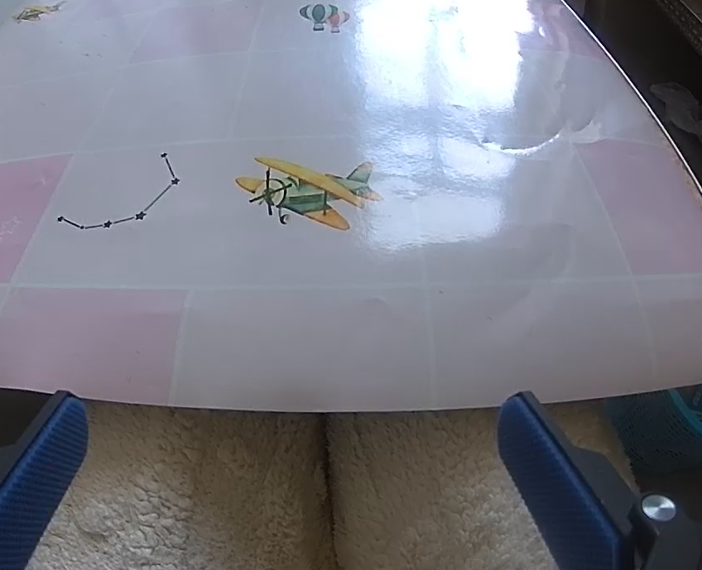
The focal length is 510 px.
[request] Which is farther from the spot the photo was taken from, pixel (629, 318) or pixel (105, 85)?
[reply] pixel (105, 85)
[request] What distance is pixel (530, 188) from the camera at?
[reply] approximately 9.6in
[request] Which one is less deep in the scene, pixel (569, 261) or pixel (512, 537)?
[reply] pixel (512, 537)
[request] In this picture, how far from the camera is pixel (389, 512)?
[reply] approximately 7.6in
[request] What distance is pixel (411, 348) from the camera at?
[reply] approximately 7.6in
